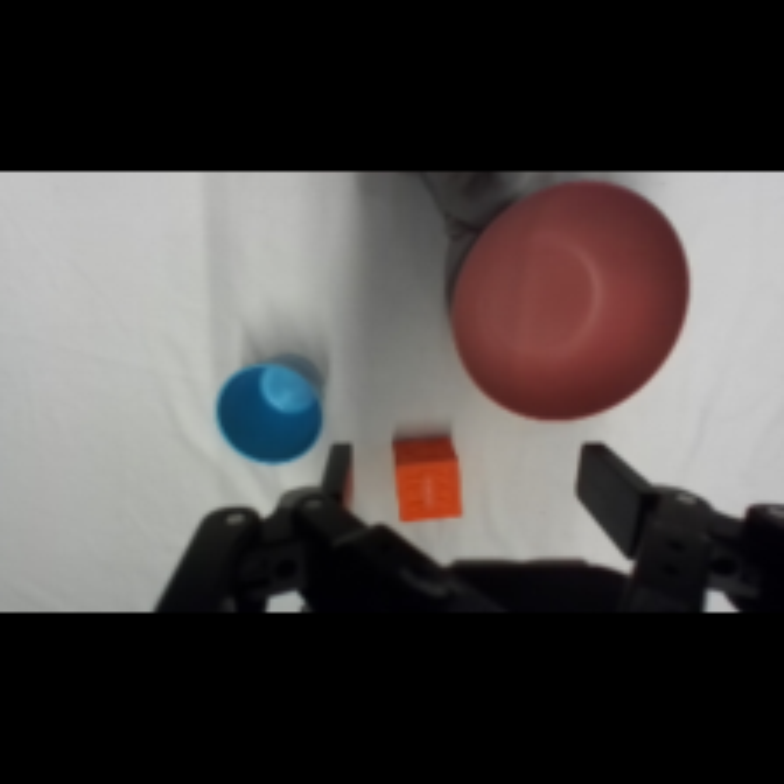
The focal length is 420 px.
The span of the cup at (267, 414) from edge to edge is 3 in.
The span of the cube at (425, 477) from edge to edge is 2 in.
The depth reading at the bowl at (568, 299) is 14 in.
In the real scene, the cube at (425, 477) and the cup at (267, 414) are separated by 6 in, point to point.
